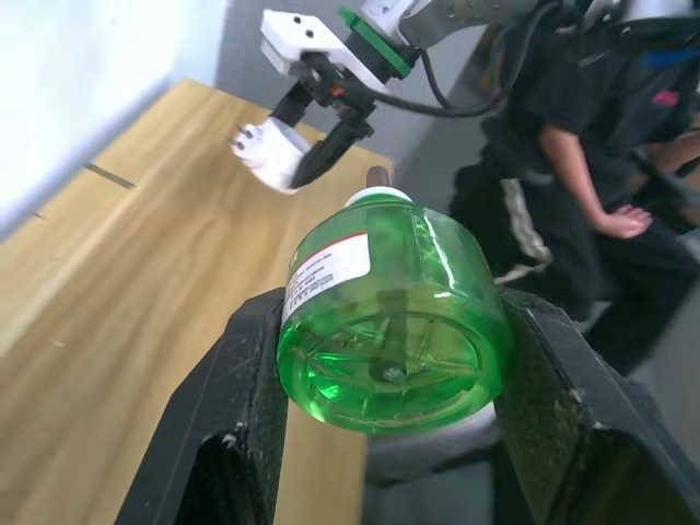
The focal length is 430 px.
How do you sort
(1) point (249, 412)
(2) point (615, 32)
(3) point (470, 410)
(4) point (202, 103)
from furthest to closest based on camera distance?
(4) point (202, 103), (2) point (615, 32), (3) point (470, 410), (1) point (249, 412)

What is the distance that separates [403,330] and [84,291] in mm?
304

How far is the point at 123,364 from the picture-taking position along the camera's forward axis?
0.28m

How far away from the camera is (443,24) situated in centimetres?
30.5

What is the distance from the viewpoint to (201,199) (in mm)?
397

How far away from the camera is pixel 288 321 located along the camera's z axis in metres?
0.07

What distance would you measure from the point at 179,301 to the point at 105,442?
0.10 metres

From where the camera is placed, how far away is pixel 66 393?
0.26 m

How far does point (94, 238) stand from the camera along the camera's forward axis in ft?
1.11

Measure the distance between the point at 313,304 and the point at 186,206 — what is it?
1.138ft

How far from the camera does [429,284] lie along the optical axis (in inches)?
2.70

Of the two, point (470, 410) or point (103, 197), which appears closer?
point (470, 410)

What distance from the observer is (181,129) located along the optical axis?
1.515 feet

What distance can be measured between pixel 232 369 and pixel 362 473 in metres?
0.25

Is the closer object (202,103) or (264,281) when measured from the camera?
(264,281)

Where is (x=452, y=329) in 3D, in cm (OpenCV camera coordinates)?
(1.8, 1.1, 7.2)

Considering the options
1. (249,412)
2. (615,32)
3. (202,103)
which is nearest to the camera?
(249,412)

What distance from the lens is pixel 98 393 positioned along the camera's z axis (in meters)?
0.27

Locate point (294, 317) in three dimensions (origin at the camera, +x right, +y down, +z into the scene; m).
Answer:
(-0.009, 0.010, 0.074)

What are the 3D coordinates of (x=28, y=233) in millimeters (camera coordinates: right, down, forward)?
(-240, -21, 328)

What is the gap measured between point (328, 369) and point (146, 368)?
0.24 m

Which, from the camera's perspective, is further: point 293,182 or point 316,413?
point 293,182

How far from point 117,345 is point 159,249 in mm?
88
